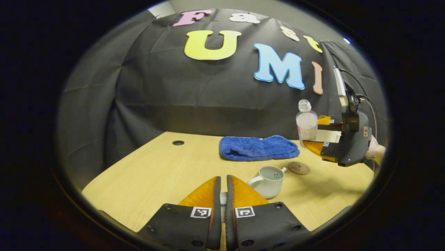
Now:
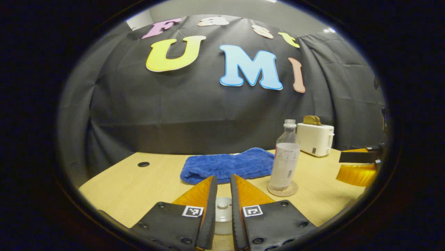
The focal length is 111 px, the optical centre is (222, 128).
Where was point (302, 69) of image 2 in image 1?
[322, 73]
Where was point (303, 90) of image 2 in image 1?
[321, 92]
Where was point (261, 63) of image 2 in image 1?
[289, 64]
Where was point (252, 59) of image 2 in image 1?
[281, 59]
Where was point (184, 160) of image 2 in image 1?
[218, 140]
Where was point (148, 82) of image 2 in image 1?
[187, 67]
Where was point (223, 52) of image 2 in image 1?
[257, 50]
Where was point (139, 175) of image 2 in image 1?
[177, 152]
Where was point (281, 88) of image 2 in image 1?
[303, 88]
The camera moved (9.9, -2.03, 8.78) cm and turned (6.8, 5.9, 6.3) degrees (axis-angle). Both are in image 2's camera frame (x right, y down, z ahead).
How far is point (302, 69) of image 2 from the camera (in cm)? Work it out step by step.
In image 1: (322, 73)
Lens distortion: too large to triangulate
Estimated depth ≈ 58.8 cm
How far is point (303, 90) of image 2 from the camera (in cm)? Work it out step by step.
In image 1: (321, 92)
Lens distortion: too large to triangulate
Estimated depth ≈ 61.0 cm
